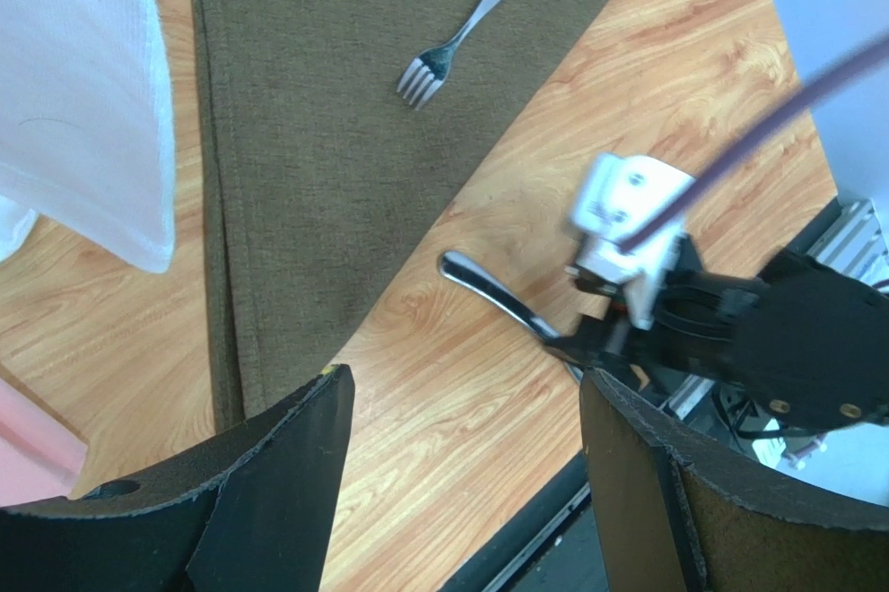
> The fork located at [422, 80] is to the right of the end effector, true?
No
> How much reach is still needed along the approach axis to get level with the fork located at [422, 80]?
27.7 cm
